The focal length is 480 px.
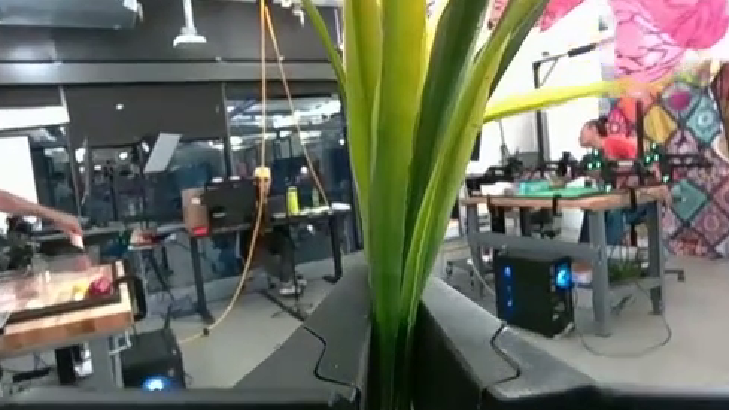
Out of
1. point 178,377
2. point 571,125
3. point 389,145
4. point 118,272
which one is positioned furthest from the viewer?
point 571,125

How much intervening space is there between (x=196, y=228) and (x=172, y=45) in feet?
6.18

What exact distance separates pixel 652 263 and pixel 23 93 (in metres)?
5.23

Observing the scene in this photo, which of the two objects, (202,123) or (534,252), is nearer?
(534,252)

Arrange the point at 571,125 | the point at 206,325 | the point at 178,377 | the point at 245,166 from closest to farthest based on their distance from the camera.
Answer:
the point at 178,377 → the point at 206,325 → the point at 571,125 → the point at 245,166

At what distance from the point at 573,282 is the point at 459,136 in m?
3.34

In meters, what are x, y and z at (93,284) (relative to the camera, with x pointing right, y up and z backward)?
(-0.901, -0.262, -1.567)

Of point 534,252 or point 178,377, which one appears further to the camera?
point 534,252

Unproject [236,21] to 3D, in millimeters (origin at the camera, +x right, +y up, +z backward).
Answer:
(-1288, 1839, -4800)

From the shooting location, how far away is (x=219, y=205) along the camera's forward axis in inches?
160.02

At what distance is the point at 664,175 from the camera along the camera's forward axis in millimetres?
3410

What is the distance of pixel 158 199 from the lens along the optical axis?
178.47 inches

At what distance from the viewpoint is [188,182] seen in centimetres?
462.1

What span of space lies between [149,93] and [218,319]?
225.0cm

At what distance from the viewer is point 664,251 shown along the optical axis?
3.35 metres

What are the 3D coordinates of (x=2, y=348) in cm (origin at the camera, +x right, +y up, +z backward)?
(-98.9, -39.1, -127.3)

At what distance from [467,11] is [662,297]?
3845 mm

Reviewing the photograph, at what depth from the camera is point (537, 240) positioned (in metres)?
3.31

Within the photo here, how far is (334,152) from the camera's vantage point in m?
5.11

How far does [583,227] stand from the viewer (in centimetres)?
326.0

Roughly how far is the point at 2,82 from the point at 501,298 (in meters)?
4.51

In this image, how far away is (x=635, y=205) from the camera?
3137mm

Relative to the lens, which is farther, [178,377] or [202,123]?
[202,123]
